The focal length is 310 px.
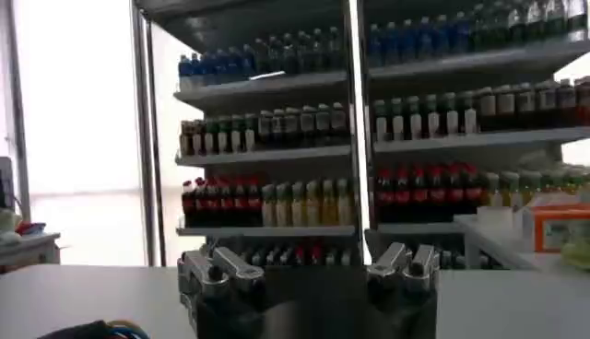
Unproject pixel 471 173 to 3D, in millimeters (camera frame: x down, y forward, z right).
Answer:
(-7, 1270, 724)

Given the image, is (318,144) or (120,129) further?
(120,129)

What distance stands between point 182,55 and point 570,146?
199.8cm

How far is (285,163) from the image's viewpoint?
1.748 meters

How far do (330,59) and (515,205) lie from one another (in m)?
1.013

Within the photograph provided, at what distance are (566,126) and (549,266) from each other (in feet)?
3.128

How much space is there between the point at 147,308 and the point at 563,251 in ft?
2.562

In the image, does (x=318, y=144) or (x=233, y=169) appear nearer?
(x=318, y=144)

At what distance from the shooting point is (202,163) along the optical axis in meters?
1.553

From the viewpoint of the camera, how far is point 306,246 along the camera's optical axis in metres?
1.510

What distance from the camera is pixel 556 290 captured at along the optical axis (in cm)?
48.0

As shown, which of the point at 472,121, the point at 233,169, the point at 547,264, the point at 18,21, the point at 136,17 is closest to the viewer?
the point at 547,264

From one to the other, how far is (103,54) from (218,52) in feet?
4.731

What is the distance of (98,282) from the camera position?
648 mm

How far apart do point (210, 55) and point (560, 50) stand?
155.2 cm

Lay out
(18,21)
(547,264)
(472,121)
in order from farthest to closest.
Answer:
(18,21) → (472,121) → (547,264)

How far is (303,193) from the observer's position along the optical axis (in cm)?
144.2

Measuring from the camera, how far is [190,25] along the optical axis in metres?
1.582

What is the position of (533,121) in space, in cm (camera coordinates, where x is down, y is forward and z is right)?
(-22.9, 127.7, 99.3)

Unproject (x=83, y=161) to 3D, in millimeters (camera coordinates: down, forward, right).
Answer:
(-112, 2480, -1763)

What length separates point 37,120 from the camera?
2581mm

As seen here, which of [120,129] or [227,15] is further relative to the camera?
[120,129]

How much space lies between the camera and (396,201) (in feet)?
4.359
